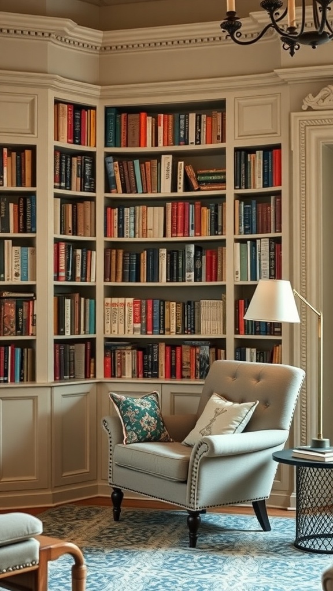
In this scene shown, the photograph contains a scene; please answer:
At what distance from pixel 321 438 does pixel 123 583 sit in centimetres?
136

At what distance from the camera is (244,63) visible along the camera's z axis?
17.5ft

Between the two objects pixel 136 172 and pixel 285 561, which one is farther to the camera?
pixel 136 172

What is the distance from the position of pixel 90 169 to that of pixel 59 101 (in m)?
0.51

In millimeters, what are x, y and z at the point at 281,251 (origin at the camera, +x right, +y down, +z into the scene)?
(756, -291, 5211)

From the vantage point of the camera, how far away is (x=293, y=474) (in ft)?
16.7

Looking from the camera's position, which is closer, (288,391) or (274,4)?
(274,4)

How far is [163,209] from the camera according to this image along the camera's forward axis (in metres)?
5.56

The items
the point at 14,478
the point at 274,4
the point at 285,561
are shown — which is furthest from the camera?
the point at 14,478

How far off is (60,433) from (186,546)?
4.52 feet

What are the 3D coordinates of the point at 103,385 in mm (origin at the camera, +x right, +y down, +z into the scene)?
(-439, 628, 5492)

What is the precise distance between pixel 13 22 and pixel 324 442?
327 cm

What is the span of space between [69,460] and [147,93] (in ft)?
8.45

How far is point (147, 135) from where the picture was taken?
5566mm

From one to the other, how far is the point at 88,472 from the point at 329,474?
5.55 ft

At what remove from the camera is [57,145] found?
5355mm

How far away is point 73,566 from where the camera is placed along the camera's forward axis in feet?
10.0

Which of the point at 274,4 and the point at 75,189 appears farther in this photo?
the point at 75,189

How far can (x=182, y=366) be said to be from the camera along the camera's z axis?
550cm

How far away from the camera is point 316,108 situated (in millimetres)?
5055

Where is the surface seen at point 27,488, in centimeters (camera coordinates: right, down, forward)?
(-91, 127, 518)

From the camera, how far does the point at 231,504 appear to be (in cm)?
436

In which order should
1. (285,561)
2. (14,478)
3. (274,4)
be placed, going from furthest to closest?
(14,478) > (285,561) > (274,4)
